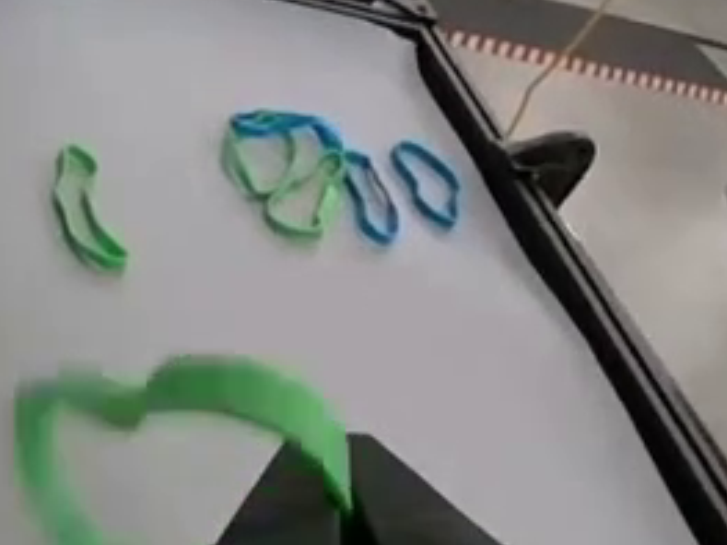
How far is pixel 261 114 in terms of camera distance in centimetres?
50.3

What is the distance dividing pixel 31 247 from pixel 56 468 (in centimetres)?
10.9

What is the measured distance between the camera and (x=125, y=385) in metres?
0.33

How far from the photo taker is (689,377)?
7.773 feet

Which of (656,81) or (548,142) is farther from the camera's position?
(656,81)

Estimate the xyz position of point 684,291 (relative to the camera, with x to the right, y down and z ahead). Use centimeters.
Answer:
(90.5, 5.9, 269.9)

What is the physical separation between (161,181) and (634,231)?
2576 millimetres

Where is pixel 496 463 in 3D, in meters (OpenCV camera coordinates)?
(0.056, 0.082, 0.393)

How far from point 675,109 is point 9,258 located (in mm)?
3689

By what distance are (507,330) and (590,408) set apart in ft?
0.18

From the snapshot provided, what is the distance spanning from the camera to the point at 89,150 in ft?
1.39

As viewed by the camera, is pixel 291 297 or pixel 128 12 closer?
pixel 291 297

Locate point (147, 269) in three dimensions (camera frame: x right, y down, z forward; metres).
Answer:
(-0.094, -0.001, 0.384)

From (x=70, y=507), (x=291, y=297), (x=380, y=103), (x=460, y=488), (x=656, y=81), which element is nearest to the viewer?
(x=70, y=507)

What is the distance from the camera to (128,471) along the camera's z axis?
1.005ft

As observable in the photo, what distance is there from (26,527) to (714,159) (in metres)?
3.58

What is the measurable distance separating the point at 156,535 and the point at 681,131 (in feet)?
11.73

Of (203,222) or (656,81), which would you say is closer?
(203,222)

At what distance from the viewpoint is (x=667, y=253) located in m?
2.82

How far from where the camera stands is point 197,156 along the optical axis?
18.07 inches

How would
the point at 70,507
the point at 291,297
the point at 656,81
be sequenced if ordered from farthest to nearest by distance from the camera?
the point at 656,81
the point at 291,297
the point at 70,507

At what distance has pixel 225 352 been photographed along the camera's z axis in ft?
1.21

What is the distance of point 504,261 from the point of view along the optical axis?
1.687 feet
